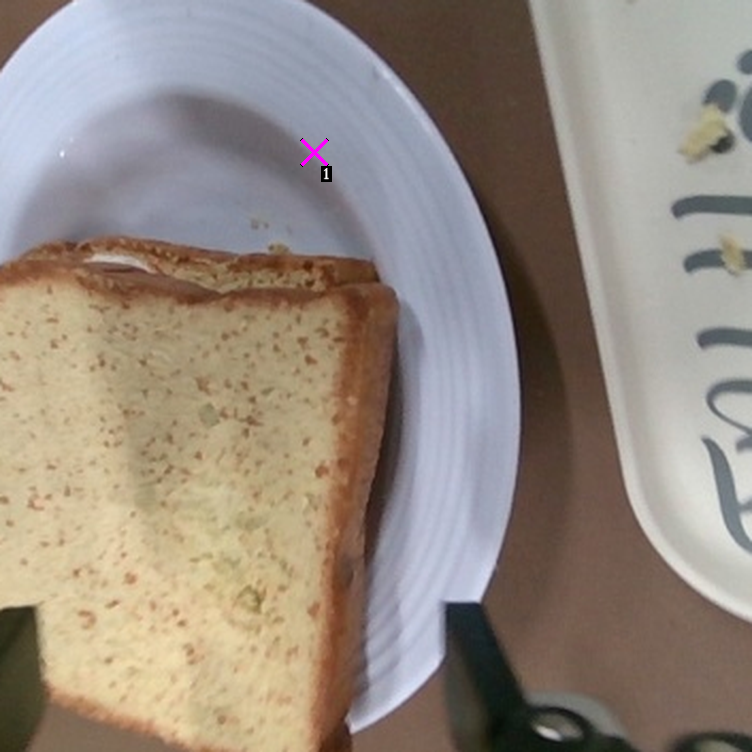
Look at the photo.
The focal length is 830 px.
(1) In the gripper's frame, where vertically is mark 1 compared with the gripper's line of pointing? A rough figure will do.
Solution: up by 10 cm
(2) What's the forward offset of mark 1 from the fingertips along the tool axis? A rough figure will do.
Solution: 5 cm
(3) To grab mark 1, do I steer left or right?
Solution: right
